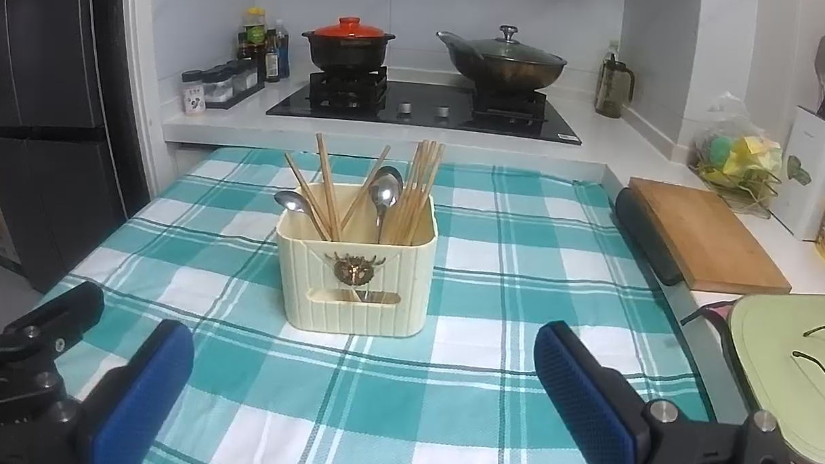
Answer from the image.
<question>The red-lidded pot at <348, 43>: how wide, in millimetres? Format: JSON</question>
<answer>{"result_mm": 197}</answer>
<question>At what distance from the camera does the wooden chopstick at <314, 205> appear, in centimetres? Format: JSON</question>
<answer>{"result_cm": 47}</answer>
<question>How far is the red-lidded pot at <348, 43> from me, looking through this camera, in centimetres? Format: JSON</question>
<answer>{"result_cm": 97}</answer>
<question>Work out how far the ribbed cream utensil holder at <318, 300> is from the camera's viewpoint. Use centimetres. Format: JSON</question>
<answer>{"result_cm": 42}</answer>
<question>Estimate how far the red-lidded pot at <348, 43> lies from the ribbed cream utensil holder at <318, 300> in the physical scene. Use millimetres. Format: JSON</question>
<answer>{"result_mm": 733}</answer>
